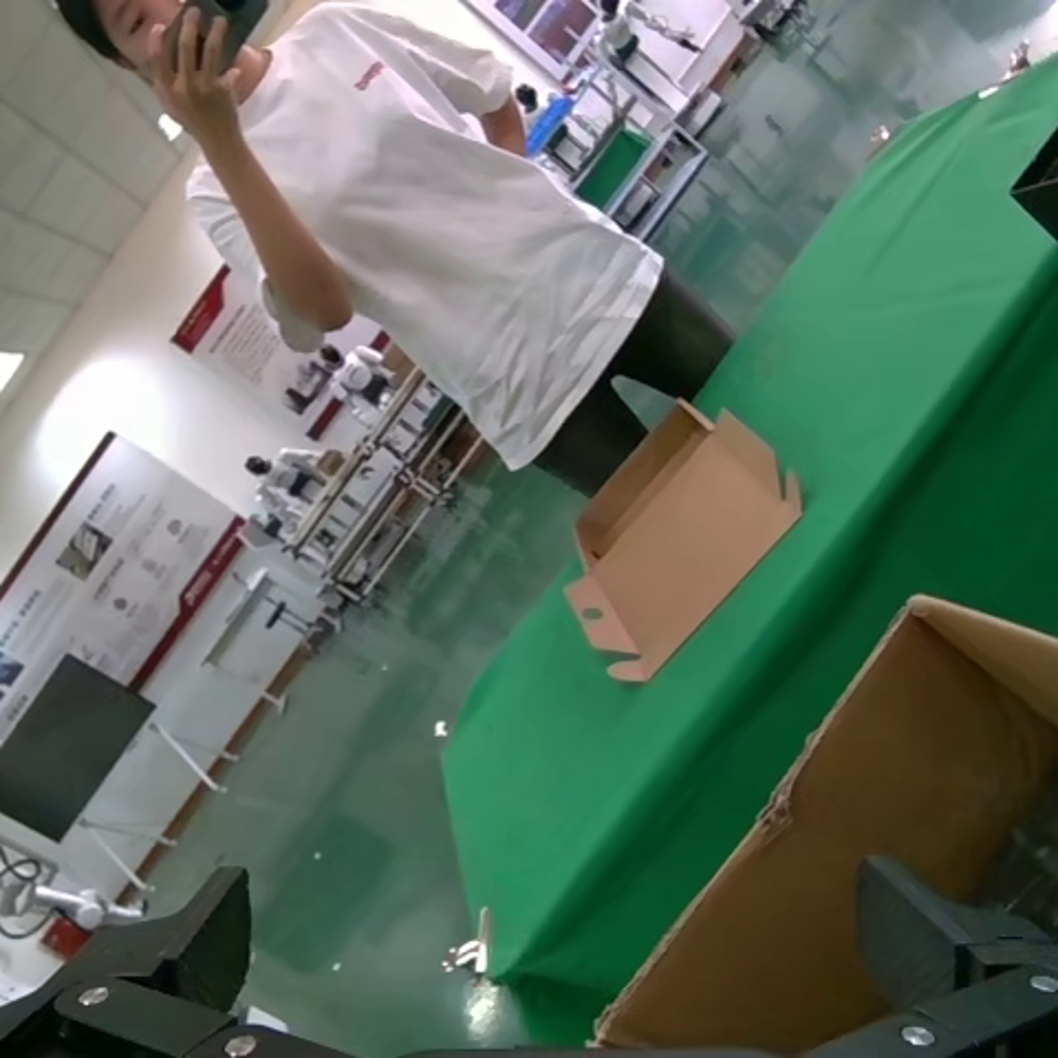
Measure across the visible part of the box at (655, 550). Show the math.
Actual size ≈ 29.3 cm
Edges: (585, 627), (758, 439)
Apparent size = √((758 - 585)² + (627 - 439)²) = 255 px
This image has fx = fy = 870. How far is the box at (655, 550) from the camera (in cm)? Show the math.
Distance from the camera = focal length · actual size / apparent size = 870 · 29.3 / 255 = 100.0 cm
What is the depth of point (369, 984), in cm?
303.6
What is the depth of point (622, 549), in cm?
109.9
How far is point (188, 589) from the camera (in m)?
8.513
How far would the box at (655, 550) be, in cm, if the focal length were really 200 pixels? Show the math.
Distance from the camera = focal length · actual size / apparent size = 200 · 29.3 / 255 = 23.0 cm
